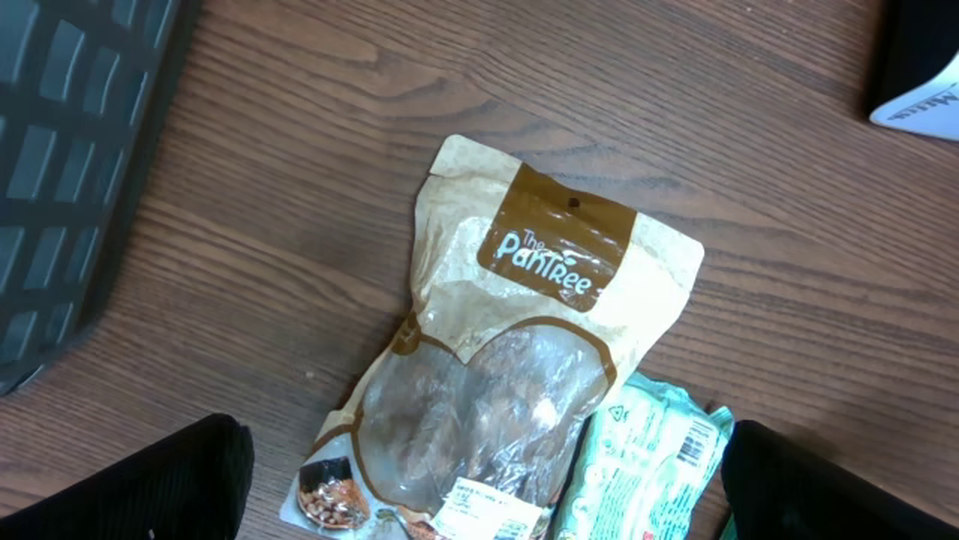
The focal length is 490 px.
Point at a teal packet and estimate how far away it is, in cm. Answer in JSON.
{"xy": [645, 465], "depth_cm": 26.9}
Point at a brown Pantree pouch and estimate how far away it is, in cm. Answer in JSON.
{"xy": [510, 374], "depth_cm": 24.7}
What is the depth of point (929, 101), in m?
0.252
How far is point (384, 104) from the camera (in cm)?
26.8
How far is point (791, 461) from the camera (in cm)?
7.6
